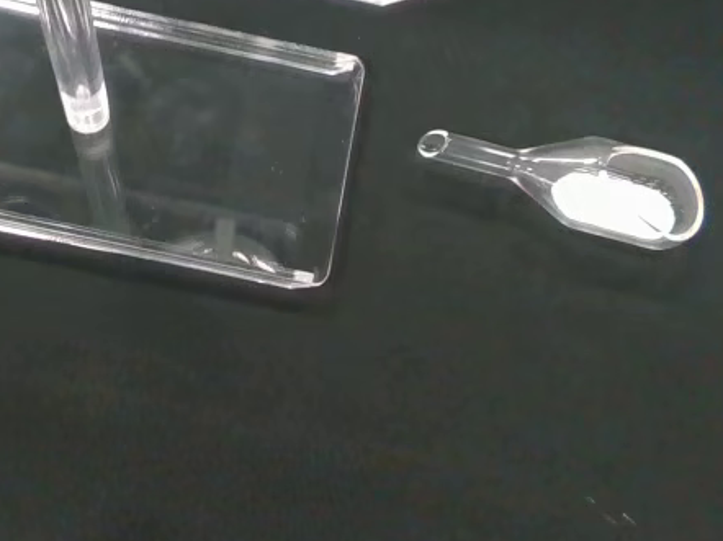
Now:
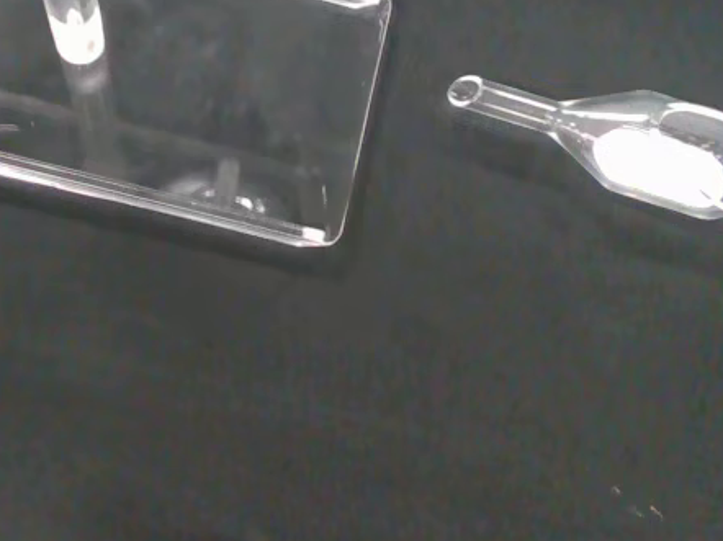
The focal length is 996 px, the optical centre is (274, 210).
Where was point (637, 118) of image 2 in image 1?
[587, 161]
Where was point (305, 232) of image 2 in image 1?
[296, 275]
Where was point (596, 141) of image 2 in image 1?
[553, 184]
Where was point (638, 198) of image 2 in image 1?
[595, 233]
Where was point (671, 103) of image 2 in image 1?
[617, 147]
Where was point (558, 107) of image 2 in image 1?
[517, 154]
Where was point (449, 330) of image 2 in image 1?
[430, 359]
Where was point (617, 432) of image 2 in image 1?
[588, 445]
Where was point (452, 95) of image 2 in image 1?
[422, 148]
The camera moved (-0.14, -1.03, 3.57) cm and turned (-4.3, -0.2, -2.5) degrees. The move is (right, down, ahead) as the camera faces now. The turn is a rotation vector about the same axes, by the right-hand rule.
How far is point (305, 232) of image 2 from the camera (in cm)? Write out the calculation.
Same point in image 1: (296, 275)
Lens distortion: small
Without the rotation = (296, 275) rotated by (4.3, 0.2, 2.5) degrees = (298, 201)
Disparity in y = 201 − 232 = -31 px
Pixels from centre = 201 − 210 = -9 px
Depth = (focal length × move down − pixels from centre × move ahead) / disparity = (996 × (-1.03) − (-9) × 3.57) / (-31) = (-1025.88 − (-32.13)) / (-31) = -993.75 / (-31) = 32.1 cm
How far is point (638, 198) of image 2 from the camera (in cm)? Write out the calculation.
Same point in image 1: (595, 233)
Lens distortion: small
Without the rotation = (595, 233) rotated by (4.3, 0.2, 2.5) degrees = (599, 172)
Disparity in x = 599 − 638 = -39 px
Pixels from centre = 599 − 274 = 325 px
Depth = (focal length × move right − pixels from centre × move ahead) / disparity = (996 × (-0.14) − 325 × 3.57) / (-39) = (-139.44 − 1160.25) / (-39) = -1299.69 / (-39) = 33.3 cm
